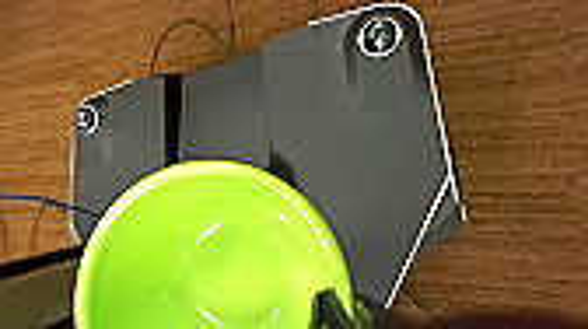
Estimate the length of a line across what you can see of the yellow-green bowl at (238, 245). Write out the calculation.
Real span ≈ 11.0 cm
Edge pixels: (85, 245), (337, 245)
Span in pixels = 337 − 85 = 252 px
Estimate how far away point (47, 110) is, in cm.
101.8
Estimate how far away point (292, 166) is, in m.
0.443
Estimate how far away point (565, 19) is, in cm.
52.5
